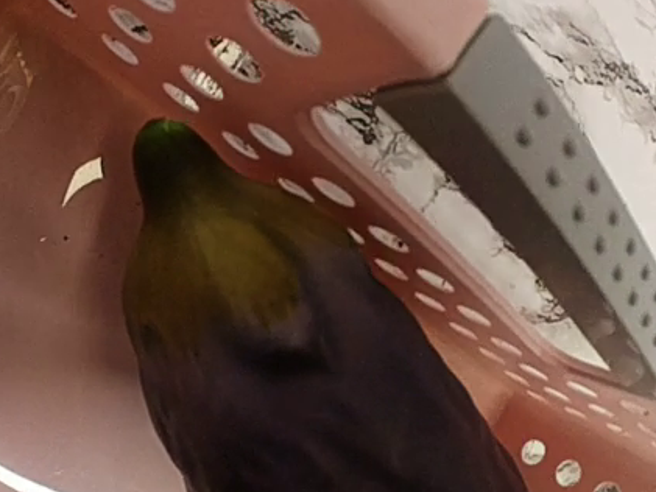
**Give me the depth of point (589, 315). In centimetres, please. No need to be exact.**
7 centimetres

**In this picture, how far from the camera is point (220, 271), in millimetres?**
73 millimetres

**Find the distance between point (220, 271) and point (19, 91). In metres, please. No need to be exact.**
0.07 metres

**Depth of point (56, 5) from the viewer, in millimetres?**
81 millimetres

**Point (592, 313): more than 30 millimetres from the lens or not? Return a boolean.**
true

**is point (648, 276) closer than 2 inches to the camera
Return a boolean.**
false

